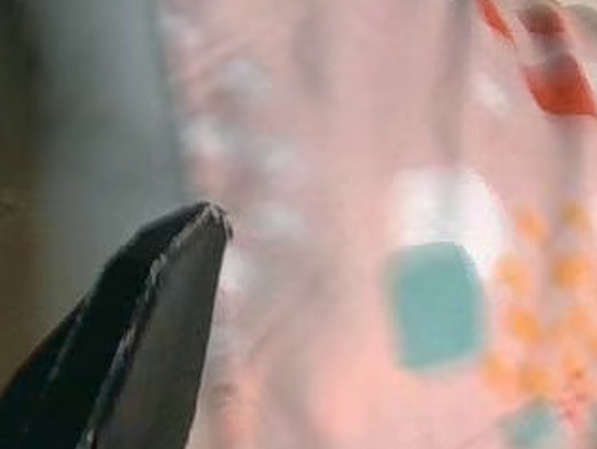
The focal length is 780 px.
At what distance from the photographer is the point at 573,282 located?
344 mm

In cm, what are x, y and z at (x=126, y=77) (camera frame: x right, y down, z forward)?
(-6.2, -5.4, 28.6)

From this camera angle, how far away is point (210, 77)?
0.278 m

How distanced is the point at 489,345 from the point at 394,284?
5.3cm

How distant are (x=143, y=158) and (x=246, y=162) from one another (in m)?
0.036

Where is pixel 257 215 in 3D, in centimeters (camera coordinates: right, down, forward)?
(-1.3, -0.3, 25.9)

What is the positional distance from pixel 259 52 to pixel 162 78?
0.039 meters

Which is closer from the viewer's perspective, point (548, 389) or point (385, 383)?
point (385, 383)

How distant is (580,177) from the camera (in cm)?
37.1

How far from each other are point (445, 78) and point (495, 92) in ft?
0.100

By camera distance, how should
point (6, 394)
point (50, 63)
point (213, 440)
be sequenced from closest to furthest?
point (6, 394) < point (213, 440) < point (50, 63)

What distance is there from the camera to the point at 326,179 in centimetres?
28.2

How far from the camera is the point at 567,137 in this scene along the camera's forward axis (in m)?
0.382

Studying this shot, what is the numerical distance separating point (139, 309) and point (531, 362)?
26.5 centimetres

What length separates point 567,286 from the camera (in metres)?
0.342

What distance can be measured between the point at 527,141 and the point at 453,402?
140 mm

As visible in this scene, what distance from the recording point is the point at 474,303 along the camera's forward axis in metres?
0.306

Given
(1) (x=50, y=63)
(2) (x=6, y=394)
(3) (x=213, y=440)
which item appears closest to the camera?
(2) (x=6, y=394)

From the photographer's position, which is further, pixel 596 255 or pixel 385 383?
pixel 596 255

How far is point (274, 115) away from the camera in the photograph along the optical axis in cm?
28.3

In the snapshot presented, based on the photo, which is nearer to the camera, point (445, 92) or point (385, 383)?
point (385, 383)

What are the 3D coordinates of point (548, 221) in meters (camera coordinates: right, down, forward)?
(0.114, -0.001, 0.347)

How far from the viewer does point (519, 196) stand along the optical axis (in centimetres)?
34.4
